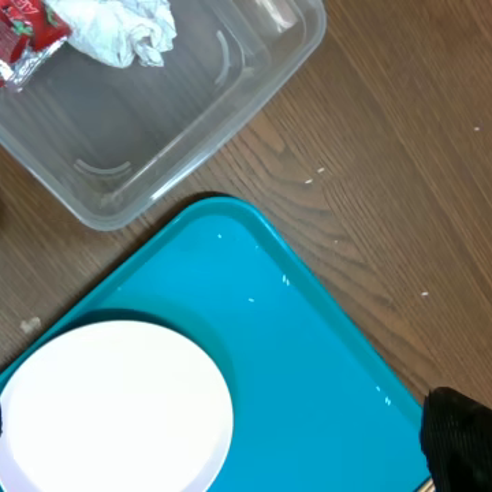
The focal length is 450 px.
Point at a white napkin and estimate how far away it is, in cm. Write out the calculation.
Pixel: (123, 28)
Endpoints: (73, 34), (175, 34)
Size in the image = 175 − 73 = 102 px
True size ≈ 6.5 cm
Distance = focal length × true size / size in the image = 450 × 6.5 / 102 = 28.7 cm
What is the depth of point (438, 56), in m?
0.387
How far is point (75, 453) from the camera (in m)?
0.351
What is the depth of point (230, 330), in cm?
37.5
